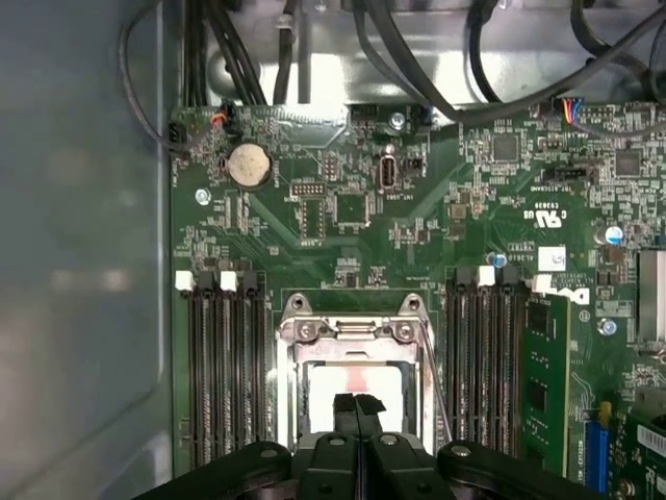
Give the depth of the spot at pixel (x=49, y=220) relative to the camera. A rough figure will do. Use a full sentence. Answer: The range from the camera to the spot at pixel (x=49, y=220) is 12 cm.
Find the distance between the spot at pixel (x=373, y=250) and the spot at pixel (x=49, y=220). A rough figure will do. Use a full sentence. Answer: Between the spot at pixel (x=373, y=250) and the spot at pixel (x=49, y=220), the distance is 13 cm.
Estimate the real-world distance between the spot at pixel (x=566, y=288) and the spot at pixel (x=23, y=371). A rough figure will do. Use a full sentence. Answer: The direct distance between the spot at pixel (x=566, y=288) and the spot at pixel (x=23, y=371) works out to 22 cm.
